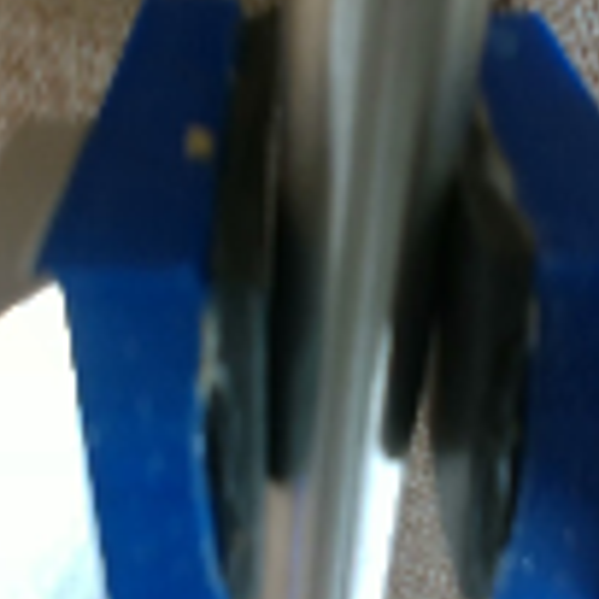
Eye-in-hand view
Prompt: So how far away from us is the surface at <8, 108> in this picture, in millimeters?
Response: I'd say 189 mm.

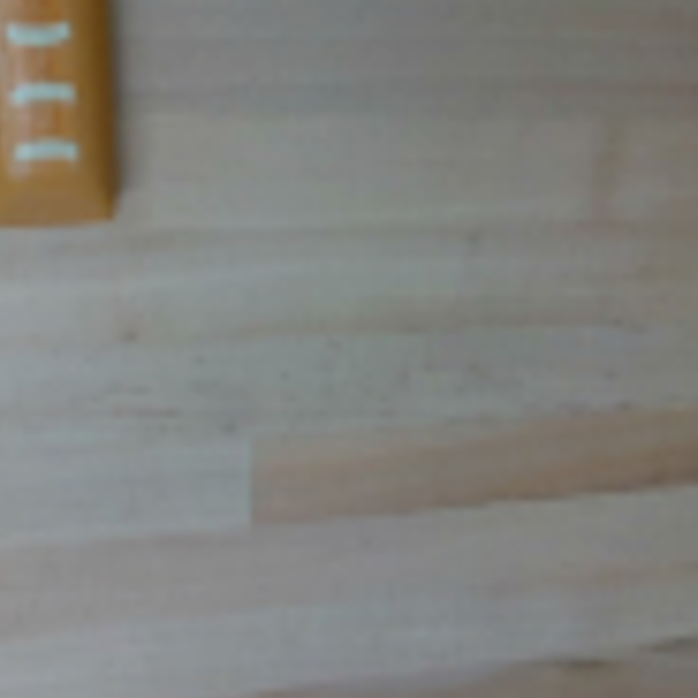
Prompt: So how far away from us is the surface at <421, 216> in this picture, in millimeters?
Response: I'd say 377 mm.

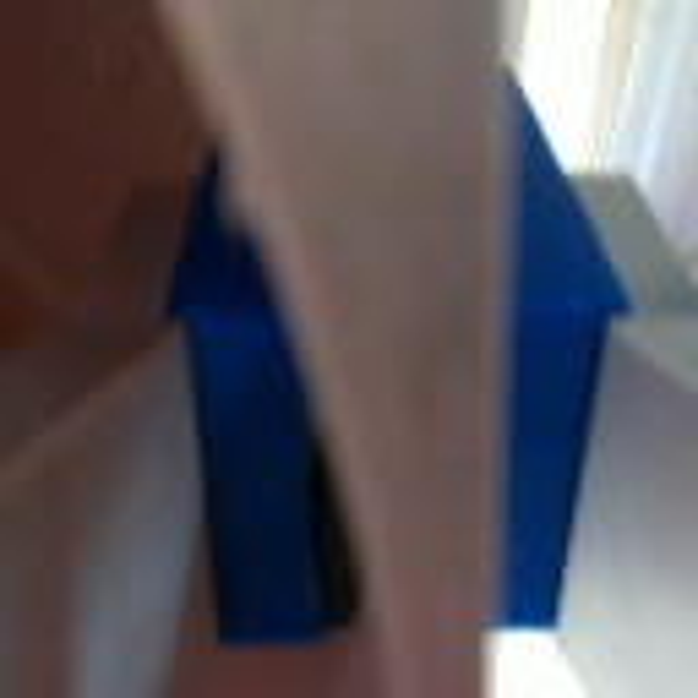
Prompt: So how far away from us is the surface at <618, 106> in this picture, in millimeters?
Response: I'd say 587 mm.

